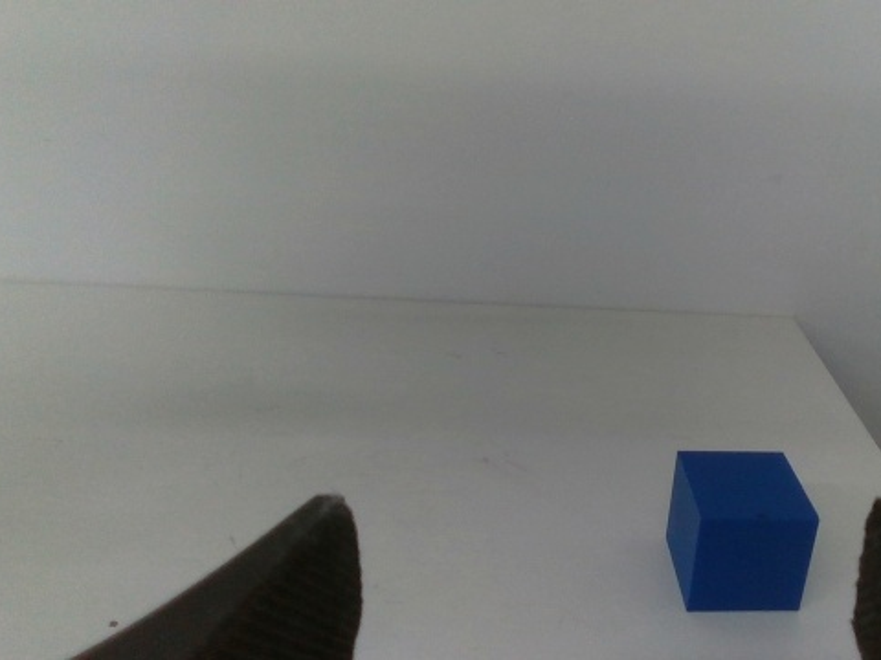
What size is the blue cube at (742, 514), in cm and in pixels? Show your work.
Physical size ≈ 6.7 cm
Opposite edges: (742, 451), (742, 609)
Size in pixels = 609 - 451 = 158 px
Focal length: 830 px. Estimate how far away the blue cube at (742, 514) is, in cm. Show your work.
Distance = focal length * physical size / size in pixels = 830 * 6.7 / 158 = 35.2 cm
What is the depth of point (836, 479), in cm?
45.7
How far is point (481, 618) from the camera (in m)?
0.347
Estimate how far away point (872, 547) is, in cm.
11.4
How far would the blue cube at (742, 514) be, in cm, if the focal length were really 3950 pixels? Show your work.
Distance = focal length * physical size / size in pixels = 3950 * 6.7 / 158 = 167.5 cm
